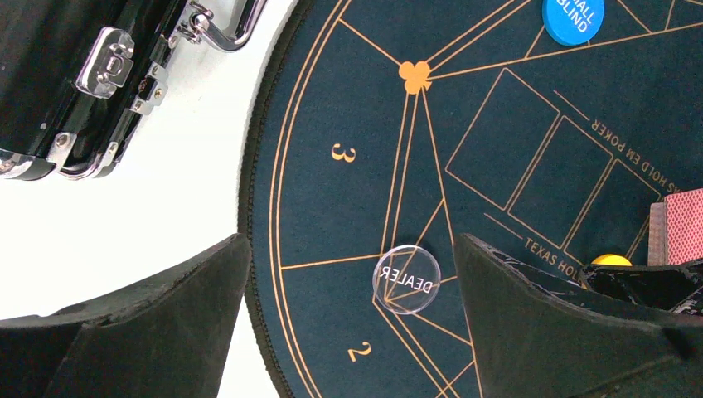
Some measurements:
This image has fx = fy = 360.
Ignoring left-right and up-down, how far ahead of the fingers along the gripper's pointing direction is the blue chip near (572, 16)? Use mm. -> 190 mm ahead.
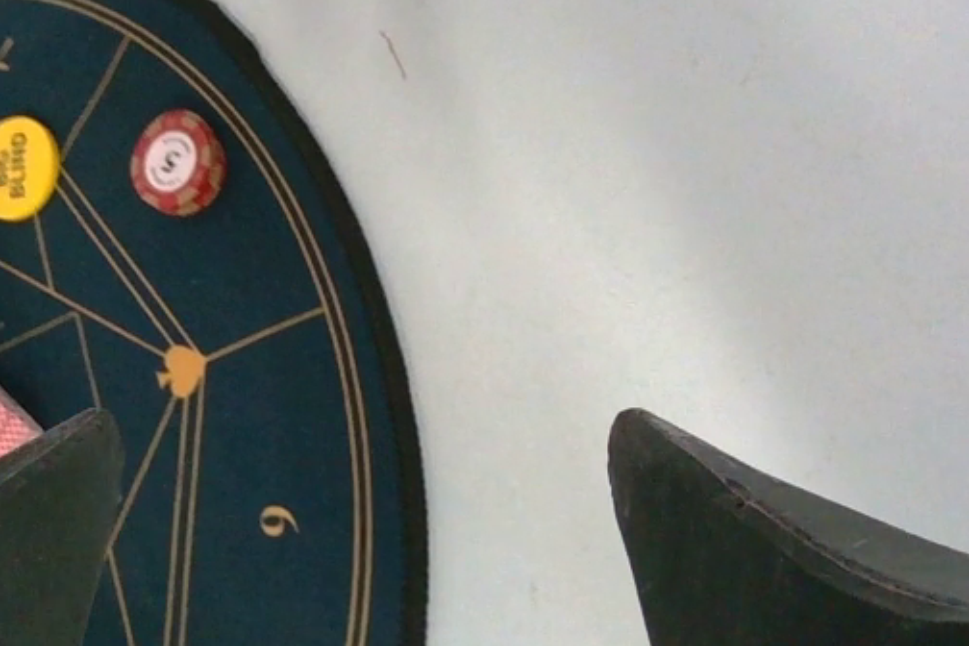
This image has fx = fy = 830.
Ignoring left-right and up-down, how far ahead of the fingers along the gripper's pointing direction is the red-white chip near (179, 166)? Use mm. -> 196 mm ahead.
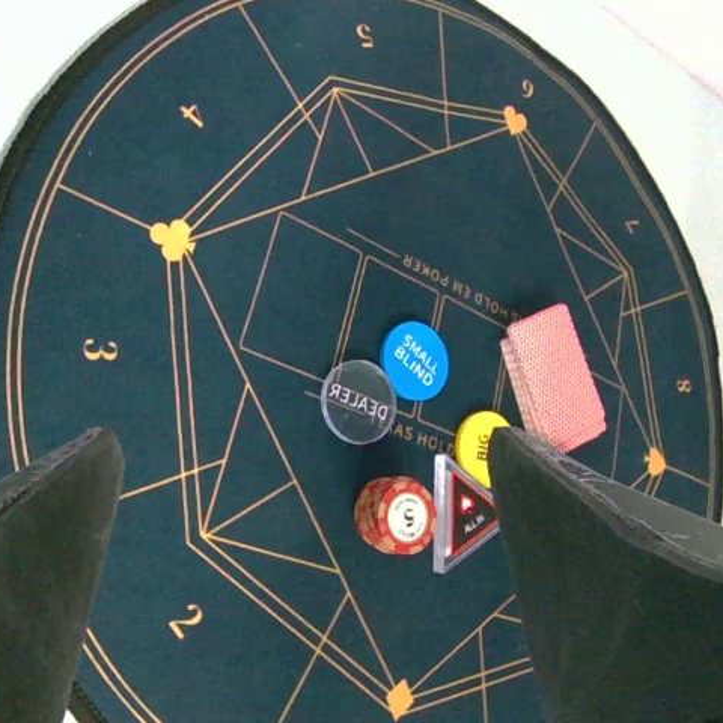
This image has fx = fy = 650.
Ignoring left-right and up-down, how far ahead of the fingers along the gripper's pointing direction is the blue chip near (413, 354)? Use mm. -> 184 mm ahead.
